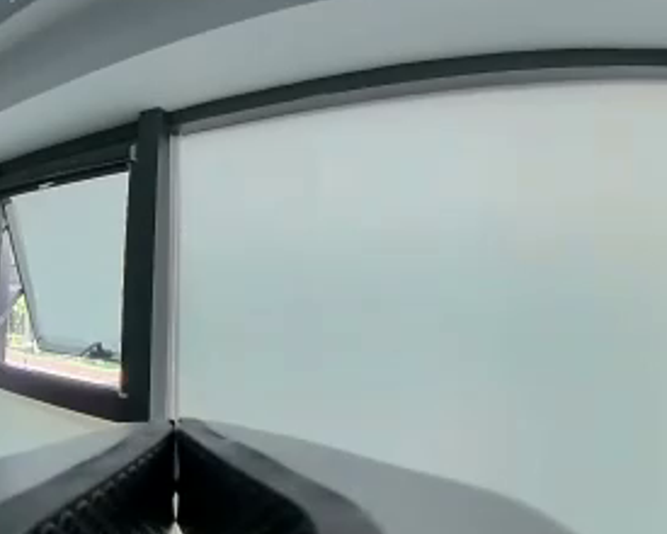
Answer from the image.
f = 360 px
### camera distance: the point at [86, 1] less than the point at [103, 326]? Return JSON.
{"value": true}

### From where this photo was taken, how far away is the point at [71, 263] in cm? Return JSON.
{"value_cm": 110.7}

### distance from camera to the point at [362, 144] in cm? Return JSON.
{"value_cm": 95.0}

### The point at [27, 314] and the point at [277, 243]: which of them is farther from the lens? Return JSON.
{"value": "point at [27, 314]"}

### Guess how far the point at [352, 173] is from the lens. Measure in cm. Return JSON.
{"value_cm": 94.5}

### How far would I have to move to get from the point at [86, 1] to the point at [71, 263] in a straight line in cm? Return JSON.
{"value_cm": 91.6}

